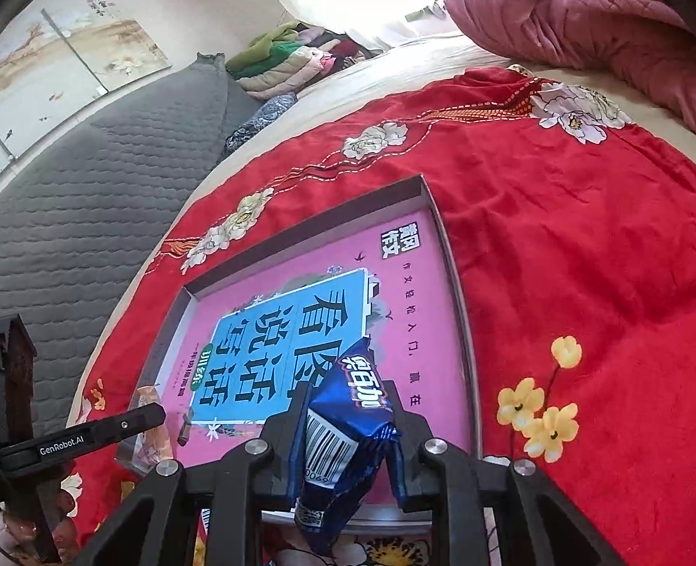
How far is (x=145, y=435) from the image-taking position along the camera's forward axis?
0.185 meters

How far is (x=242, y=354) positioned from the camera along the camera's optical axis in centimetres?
22.6

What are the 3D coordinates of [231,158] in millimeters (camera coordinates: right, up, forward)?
(-404, 448, 928)

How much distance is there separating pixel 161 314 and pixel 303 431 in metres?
0.384

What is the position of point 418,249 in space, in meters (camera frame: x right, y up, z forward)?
(0.050, 0.024, 0.206)

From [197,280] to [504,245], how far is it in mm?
319

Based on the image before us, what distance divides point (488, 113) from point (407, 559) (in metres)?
0.402

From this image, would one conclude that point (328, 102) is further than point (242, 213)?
Yes

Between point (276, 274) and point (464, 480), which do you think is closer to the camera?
point (464, 480)

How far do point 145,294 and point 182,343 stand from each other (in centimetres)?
27.7

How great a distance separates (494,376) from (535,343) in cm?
2.7

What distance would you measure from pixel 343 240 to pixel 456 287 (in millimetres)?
138

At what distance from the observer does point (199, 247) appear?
461 millimetres

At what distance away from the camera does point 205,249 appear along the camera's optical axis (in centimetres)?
44.1

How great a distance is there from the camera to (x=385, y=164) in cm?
30.6

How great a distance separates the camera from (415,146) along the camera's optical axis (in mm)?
305

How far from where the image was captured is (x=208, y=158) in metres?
1.067

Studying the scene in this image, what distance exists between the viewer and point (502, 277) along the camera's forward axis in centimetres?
15.4

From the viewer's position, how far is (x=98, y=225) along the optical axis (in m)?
0.627

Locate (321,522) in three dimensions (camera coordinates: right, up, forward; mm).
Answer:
(-9, -81, 77)

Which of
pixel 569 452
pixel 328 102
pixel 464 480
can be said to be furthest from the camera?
pixel 328 102

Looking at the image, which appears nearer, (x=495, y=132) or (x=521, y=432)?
(x=521, y=432)

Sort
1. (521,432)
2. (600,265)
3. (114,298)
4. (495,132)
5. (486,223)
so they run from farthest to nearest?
(114,298) → (495,132) → (486,223) → (600,265) → (521,432)
